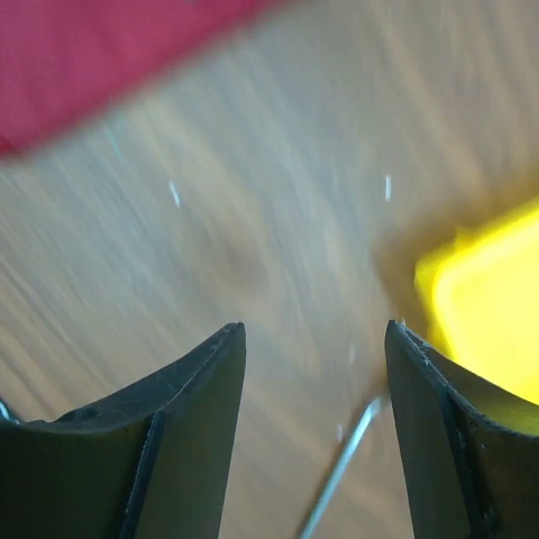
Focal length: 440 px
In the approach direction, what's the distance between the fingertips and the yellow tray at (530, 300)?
5.0 in
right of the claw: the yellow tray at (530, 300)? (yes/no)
yes
